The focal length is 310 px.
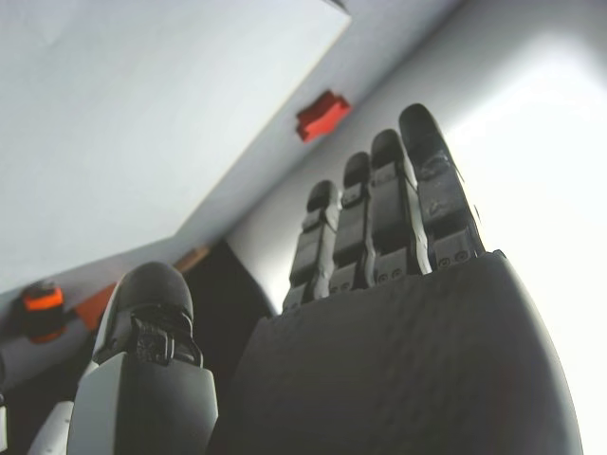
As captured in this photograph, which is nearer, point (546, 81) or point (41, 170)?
point (41, 170)

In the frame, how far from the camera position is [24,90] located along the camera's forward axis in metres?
0.115

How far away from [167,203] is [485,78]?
1.271 ft

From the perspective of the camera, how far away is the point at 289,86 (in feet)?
0.824

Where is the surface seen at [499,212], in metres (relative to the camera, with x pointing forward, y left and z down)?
(0.420, -0.235, -0.039)

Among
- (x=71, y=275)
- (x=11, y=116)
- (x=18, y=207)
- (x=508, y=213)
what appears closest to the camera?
(x=11, y=116)

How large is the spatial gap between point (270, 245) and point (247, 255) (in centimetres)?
6.2

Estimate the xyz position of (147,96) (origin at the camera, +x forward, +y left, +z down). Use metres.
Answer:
(0.160, 0.091, -0.075)

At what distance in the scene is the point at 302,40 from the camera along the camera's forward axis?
0.681 ft

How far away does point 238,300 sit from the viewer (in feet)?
2.107

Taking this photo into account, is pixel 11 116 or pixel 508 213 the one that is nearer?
pixel 11 116

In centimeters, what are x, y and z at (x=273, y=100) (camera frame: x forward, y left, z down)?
(25.4, 4.1, -11.6)

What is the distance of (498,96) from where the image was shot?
37.8cm

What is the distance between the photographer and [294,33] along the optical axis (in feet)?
0.643

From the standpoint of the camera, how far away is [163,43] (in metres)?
0.139

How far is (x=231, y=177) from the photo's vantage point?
0.346 meters

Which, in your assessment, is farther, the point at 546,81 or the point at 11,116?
the point at 546,81

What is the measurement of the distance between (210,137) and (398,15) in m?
0.196

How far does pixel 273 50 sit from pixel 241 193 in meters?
0.248

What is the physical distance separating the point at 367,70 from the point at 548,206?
0.285 m

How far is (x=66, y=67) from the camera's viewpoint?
0.389ft

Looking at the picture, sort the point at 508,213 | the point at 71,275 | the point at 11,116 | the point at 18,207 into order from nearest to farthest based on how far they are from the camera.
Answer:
the point at 11,116 < the point at 18,207 < the point at 71,275 < the point at 508,213

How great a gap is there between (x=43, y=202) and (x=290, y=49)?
17.9 cm
